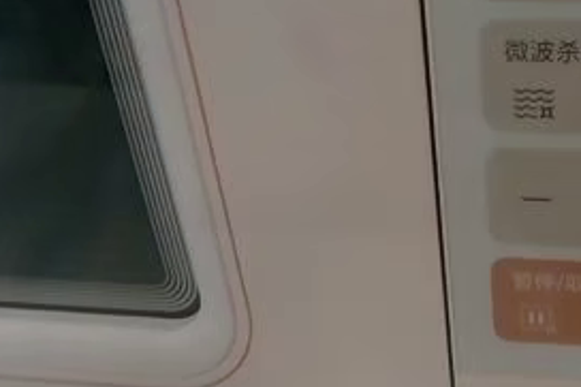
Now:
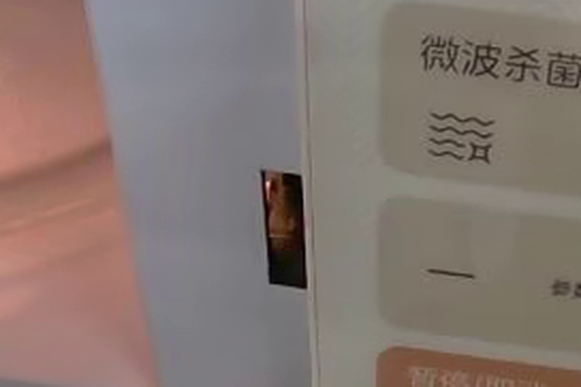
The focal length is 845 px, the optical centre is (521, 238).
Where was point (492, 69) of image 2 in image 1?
[549, 56]
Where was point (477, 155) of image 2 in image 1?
[545, 114]
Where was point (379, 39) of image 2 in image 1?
[478, 46]
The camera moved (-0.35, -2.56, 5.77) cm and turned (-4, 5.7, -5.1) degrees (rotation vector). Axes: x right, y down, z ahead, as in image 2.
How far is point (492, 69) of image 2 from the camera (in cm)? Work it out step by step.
In image 1: (549, 56)
Lens distortion: small
Without the rotation = (549, 56) rotated by (4, -5.7, 5.1) degrees = (484, -7)
Disparity in y = -7 - 69 = -76 px
Pixels from centre = -7 - 238 = -245 px
Depth = (focal length * move down - pixels from centre * move ahead) / disparity = (845 * (-2.56) - (-245) * 5.77) / (-76) = (-2163.2 - (-1413.65)) / (-76) = -749.55 / (-76) = 9.9 cm
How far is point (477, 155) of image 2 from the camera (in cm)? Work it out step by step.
In image 1: (545, 114)
Lens distortion: small
Without the rotation = (545, 114) rotated by (4, -5.7, 5.1) degrees = (474, 52)
Disparity in y = 52 - 155 = -103 px
Pixels from centre = 52 - 238 = -186 px
Depth = (focal length * move down - pixels from centre * move ahead) / disparity = (845 * (-2.56) - (-186) * 5.77) / (-103) = (-2163.2 - (-1073.22)) / (-103) = -1089.98 / (-103) = 10.6 cm
